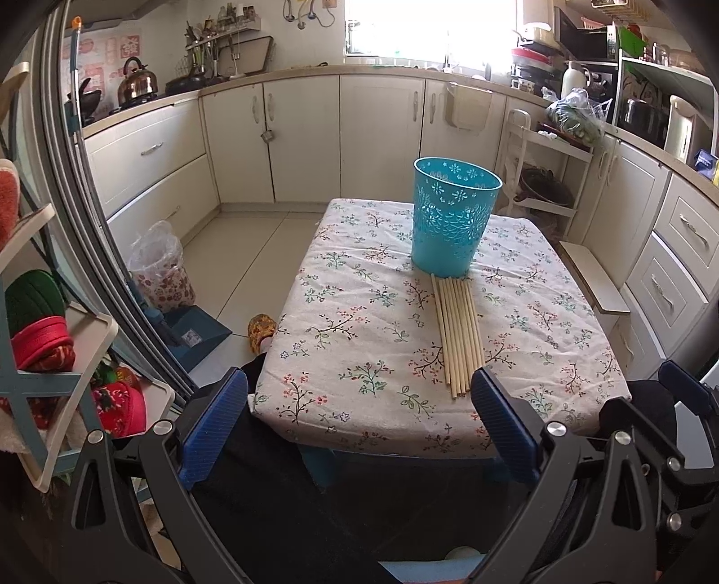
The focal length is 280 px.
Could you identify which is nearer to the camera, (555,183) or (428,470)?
(428,470)

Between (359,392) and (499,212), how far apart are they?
113.1 cm

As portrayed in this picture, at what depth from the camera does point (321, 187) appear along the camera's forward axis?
4.336 ft

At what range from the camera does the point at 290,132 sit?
3.709ft

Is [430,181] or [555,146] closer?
[430,181]

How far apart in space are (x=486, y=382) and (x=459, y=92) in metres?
1.121

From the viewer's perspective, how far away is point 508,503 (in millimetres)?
450

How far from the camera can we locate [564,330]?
0.326 meters

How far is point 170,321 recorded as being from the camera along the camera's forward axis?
84.7 cm

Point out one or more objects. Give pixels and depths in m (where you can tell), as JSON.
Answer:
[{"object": "bagged bin", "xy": [161, 274], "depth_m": 0.760}, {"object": "blue dustpan", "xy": [193, 333], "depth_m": 0.836}, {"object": "turquoise perforated bucket", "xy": [453, 216], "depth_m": 0.337}, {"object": "low table", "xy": [341, 359], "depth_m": 0.301}, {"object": "shelf rack", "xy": [45, 384]}]

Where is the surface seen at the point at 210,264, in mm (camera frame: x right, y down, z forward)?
(-675, -126, 1141)

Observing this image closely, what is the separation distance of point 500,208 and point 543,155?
362mm

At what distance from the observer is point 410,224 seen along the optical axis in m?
0.534

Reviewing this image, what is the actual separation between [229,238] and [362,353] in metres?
1.228

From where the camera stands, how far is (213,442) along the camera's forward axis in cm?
7.5

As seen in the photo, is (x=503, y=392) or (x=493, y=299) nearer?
(x=503, y=392)

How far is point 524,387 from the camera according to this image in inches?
10.53

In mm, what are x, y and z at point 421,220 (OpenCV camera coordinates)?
(91, -101, 379)
